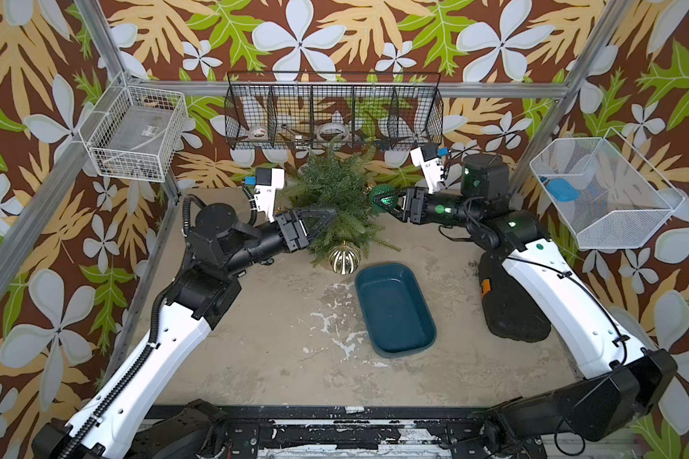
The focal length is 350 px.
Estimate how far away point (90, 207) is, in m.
0.828
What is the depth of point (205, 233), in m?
0.471
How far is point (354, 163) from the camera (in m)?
0.808
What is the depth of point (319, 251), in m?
0.819
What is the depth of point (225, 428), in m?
0.680
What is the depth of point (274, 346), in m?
0.894
